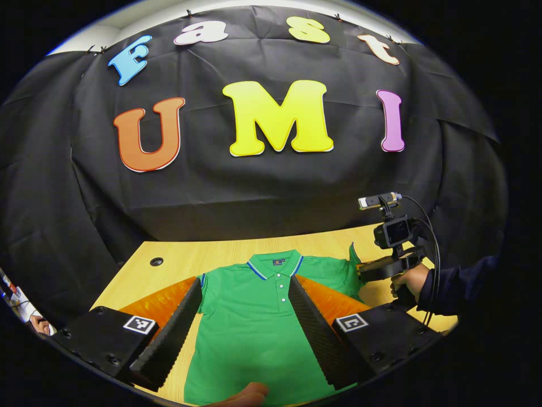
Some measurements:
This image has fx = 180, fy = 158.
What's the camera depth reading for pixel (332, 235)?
65.8cm.
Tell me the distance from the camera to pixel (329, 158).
58.4cm.
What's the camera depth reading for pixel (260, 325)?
31.3cm.
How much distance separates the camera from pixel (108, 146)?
44.9cm.
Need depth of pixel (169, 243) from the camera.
62.9cm.
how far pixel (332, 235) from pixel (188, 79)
85.5cm.
